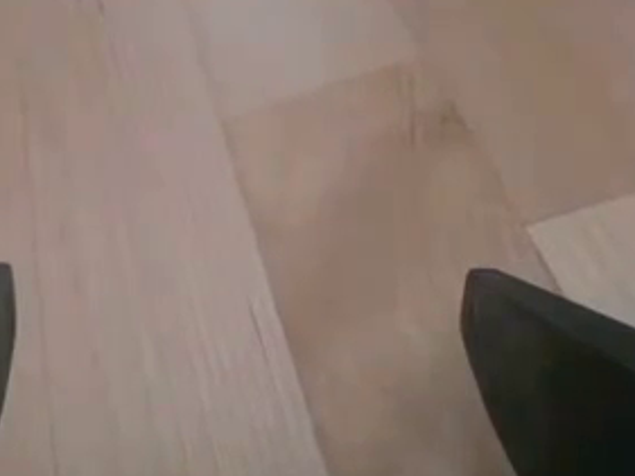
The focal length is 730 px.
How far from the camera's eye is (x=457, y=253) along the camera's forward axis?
142 mm

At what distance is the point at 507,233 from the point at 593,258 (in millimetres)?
14

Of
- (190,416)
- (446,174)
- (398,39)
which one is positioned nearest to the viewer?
(190,416)

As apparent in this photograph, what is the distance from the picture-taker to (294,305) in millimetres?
139

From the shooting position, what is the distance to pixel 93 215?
0.154 metres

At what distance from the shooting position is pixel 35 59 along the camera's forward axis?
0.596ft

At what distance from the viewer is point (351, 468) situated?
0.406 ft

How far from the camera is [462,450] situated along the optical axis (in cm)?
12.4

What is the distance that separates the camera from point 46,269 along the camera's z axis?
0.148m

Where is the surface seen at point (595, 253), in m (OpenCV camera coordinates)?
(0.047, 0.002, 0.139)

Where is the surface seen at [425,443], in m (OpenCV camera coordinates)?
(0.017, 0.033, 0.125)

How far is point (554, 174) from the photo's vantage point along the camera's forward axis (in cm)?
14.8

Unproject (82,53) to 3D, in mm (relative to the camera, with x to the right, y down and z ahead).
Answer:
(-60, -48, 181)

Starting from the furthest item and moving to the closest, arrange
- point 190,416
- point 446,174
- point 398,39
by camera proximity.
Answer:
point 398,39
point 446,174
point 190,416

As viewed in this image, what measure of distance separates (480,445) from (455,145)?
0.059m

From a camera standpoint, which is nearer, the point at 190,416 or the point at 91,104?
the point at 190,416

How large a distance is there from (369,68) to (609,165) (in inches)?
2.04

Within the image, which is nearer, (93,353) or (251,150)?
(93,353)

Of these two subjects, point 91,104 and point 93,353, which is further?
point 91,104

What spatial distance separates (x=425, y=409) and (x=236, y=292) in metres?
0.040

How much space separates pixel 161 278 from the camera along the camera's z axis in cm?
14.5

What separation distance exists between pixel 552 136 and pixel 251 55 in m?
0.068
